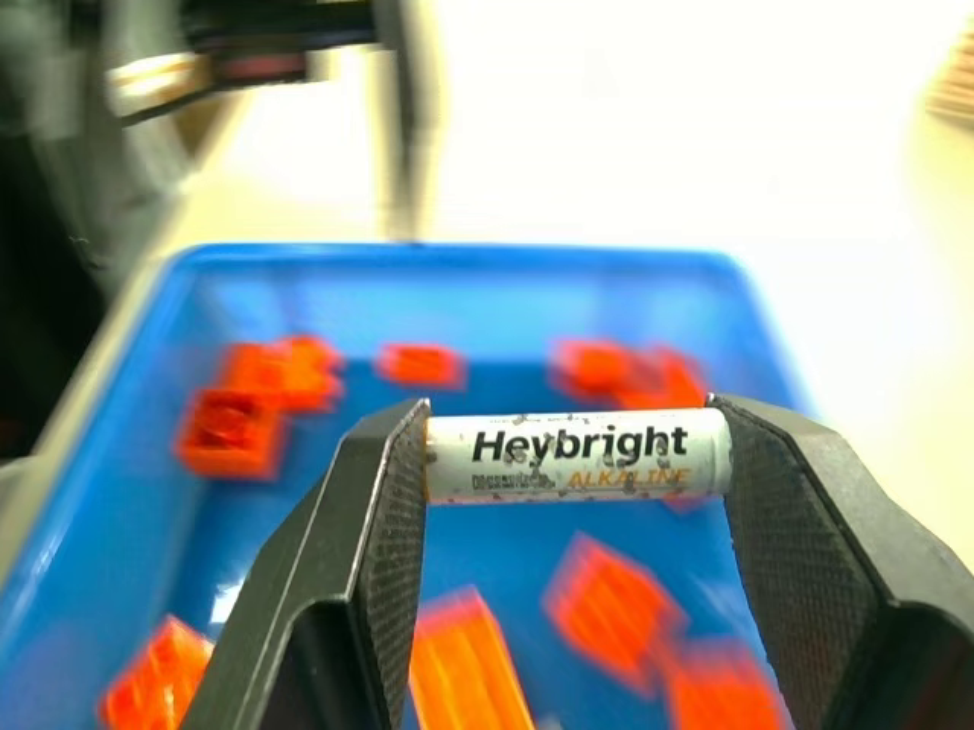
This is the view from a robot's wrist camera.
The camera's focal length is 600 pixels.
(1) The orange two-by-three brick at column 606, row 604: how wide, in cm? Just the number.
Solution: 4
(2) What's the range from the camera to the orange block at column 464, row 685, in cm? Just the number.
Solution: 16
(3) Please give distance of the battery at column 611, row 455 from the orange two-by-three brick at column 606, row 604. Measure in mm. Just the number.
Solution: 108
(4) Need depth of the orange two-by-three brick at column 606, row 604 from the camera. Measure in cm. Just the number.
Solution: 18
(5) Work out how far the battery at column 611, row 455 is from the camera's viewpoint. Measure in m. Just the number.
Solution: 0.09
